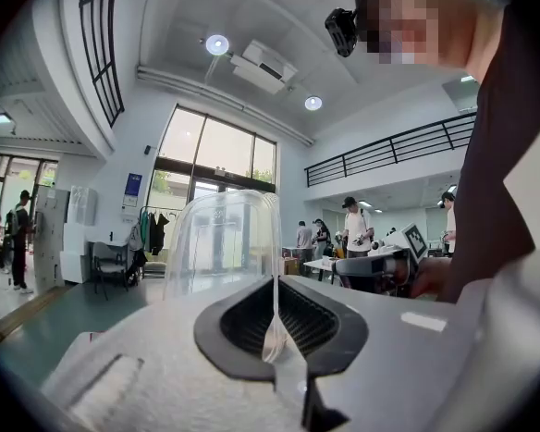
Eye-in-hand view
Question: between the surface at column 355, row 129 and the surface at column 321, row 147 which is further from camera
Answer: surface at column 321, row 147

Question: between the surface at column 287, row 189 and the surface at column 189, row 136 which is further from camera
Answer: surface at column 287, row 189

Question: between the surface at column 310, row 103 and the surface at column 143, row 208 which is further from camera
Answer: surface at column 310, row 103

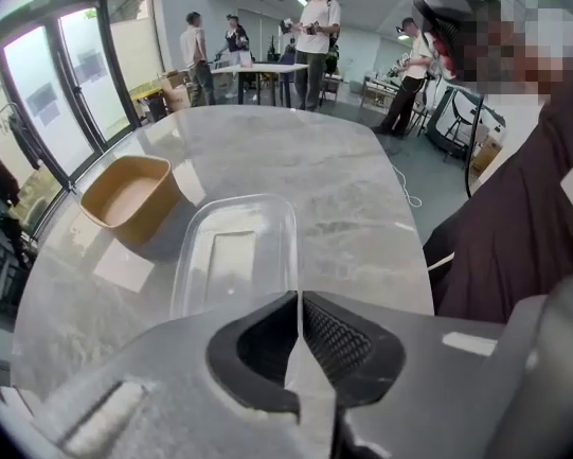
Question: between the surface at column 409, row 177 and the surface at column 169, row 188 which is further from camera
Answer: surface at column 409, row 177

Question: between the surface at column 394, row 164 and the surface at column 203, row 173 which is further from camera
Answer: surface at column 394, row 164

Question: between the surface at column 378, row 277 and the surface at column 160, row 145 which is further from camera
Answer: surface at column 160, row 145

